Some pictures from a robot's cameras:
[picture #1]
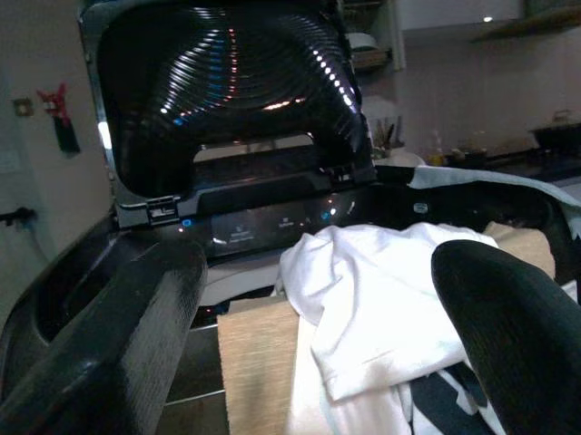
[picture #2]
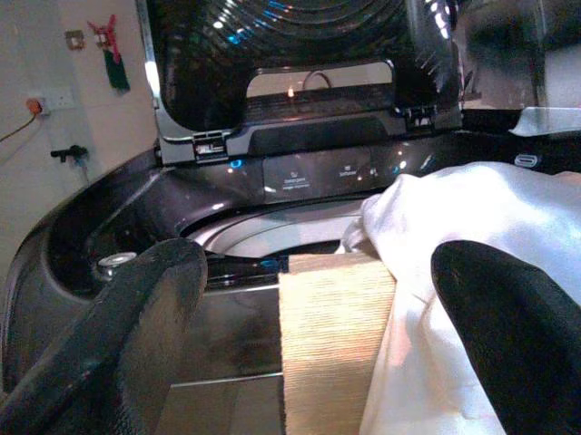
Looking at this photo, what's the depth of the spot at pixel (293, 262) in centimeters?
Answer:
Approximately 20.9 cm
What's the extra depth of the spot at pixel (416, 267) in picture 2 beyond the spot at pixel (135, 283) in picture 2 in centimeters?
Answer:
Approximately 11.5 cm
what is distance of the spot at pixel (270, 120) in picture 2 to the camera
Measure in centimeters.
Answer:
Approximately 55.6 cm
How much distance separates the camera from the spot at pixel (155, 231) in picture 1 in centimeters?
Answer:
Approximately 61.0 cm
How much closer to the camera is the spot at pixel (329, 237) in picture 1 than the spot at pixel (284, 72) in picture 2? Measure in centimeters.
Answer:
18.1 cm
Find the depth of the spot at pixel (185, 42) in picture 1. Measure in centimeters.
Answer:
Approximately 57.4 cm
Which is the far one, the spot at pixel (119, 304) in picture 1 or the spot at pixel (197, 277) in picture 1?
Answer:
The spot at pixel (197, 277) in picture 1
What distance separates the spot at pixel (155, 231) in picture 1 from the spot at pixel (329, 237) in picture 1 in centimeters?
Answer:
Approximately 39.2 cm
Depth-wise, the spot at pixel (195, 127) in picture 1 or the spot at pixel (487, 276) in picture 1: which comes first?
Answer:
The spot at pixel (487, 276) in picture 1
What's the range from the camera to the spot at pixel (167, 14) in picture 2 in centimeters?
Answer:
Approximately 47.7 cm
